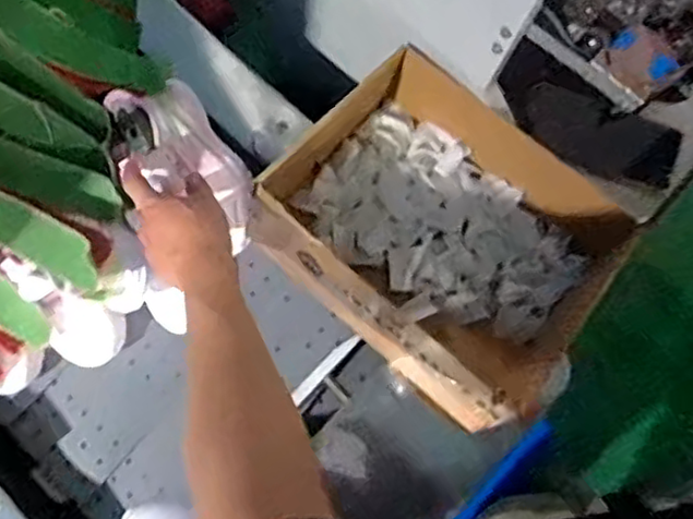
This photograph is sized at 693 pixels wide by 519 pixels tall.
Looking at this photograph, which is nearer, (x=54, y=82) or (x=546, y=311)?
(x=54, y=82)

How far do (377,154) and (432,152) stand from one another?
0.064 meters

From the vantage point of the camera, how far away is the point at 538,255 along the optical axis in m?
0.823

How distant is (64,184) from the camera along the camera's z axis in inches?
28.83

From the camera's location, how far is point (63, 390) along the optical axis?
2.696 feet

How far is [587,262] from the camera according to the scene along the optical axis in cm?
81.9

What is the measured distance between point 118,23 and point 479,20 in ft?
1.404

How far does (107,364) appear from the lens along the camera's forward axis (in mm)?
834

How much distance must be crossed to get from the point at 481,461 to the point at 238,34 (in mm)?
1070

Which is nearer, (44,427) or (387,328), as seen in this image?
(387,328)

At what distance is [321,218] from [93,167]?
25.2 cm

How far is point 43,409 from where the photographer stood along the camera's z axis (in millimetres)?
829

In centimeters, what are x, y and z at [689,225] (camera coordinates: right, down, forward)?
(77.6, -8.2, 170.9)

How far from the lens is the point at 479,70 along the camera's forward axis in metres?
0.732

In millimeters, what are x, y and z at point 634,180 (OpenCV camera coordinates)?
(322, -91, 835)

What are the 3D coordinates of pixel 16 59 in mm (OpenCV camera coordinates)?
(-337, -204, 704)

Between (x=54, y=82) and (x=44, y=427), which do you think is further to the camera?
(x=44, y=427)

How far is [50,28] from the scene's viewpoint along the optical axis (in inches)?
29.13

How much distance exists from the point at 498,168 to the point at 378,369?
0.262 metres

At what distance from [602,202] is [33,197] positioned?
0.584 metres

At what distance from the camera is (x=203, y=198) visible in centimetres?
66.6
